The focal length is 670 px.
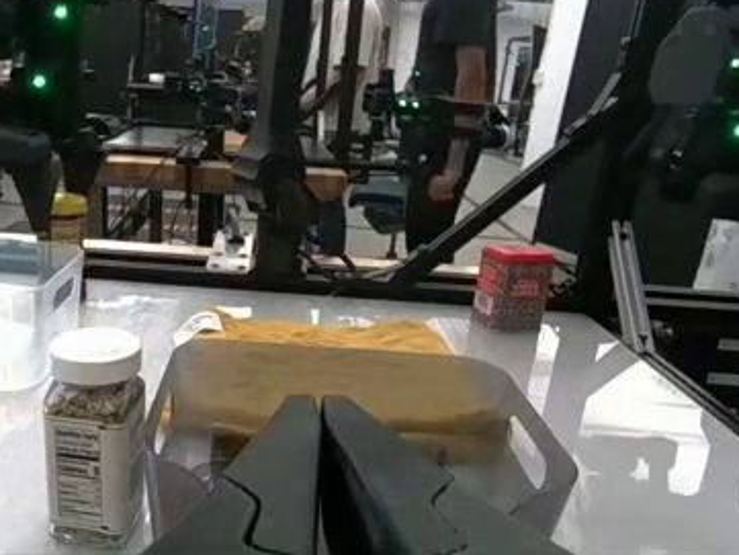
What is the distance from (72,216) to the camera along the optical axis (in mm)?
548

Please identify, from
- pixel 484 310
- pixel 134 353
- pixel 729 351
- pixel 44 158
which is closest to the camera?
pixel 134 353

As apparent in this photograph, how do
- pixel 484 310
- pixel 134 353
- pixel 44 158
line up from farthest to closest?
pixel 484 310 > pixel 44 158 > pixel 134 353

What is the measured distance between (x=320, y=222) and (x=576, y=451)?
42.5 centimetres

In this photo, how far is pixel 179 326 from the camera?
0.62m

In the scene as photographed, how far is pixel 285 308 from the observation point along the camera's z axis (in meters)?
0.71

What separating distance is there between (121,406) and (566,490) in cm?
20.3

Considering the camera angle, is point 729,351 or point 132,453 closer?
point 132,453

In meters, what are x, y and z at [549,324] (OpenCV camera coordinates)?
(0.192, 0.053, 0.761)

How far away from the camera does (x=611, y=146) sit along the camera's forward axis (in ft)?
2.49

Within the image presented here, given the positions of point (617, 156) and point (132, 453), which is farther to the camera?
point (617, 156)

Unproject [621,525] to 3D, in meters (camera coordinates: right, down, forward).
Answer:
(0.149, 0.149, 0.417)

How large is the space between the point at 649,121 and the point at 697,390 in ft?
0.95

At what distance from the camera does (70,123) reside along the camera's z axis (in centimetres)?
55.7

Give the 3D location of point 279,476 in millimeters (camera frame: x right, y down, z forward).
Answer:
(-10, 22, 73)

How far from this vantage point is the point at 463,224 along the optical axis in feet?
2.53

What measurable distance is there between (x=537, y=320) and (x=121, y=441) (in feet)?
1.69

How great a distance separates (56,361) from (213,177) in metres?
1.55

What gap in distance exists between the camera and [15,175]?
1.713ft

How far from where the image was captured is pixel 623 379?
2.081ft

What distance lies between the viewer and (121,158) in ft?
5.87

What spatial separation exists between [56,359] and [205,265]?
492 millimetres

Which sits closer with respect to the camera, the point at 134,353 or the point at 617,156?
the point at 134,353
